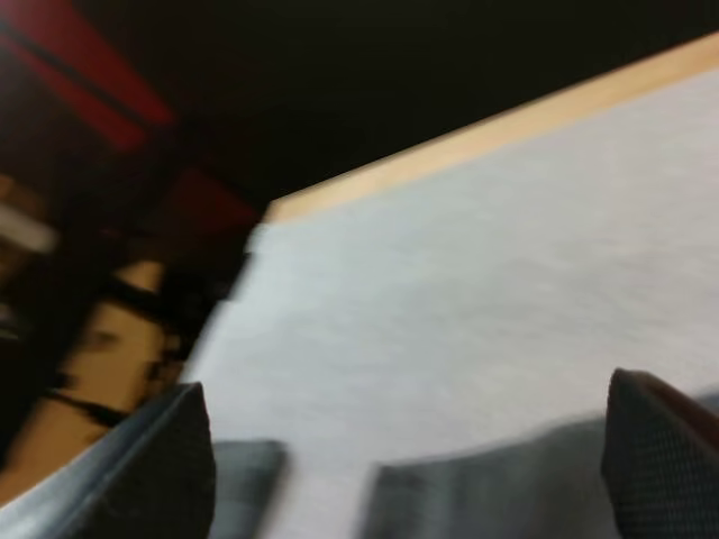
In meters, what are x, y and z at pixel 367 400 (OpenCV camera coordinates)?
(0.000, 0.092, 0.523)

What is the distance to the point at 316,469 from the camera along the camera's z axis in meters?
0.53

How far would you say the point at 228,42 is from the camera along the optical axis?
126.0cm

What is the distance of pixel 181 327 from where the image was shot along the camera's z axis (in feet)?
5.82

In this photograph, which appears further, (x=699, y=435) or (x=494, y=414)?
(x=494, y=414)

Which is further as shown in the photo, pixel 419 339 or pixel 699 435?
pixel 419 339

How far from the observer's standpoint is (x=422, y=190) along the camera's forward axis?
2.021 ft

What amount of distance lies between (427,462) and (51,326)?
47.25 inches

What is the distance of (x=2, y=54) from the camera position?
1.58m

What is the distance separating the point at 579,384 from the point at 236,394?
37.9cm

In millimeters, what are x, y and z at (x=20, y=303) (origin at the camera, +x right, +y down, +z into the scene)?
(-746, 51, 1485)

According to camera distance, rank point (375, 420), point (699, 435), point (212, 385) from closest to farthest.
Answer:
point (699, 435) → point (375, 420) → point (212, 385)

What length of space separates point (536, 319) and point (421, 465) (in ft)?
0.40

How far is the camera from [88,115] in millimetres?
1681

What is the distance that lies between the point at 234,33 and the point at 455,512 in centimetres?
104.6

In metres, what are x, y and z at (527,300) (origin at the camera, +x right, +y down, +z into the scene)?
(0.107, 0.014, 0.457)

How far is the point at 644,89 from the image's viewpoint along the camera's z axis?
1.565 ft

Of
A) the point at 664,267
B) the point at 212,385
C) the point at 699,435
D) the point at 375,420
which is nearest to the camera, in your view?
the point at 699,435

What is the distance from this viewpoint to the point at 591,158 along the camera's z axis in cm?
47.9

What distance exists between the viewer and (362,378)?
541 millimetres

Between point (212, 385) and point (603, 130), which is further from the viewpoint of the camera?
point (212, 385)

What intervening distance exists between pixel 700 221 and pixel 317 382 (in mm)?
324

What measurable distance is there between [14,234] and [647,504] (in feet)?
5.67
